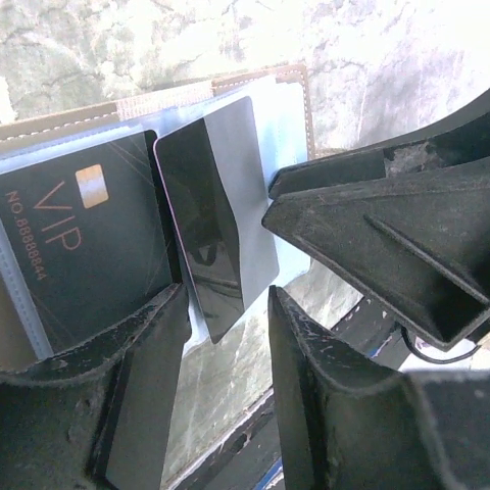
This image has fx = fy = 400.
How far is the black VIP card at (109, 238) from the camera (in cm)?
12.7
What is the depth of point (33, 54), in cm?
10.4
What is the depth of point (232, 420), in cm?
21.0
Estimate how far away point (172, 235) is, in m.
0.142
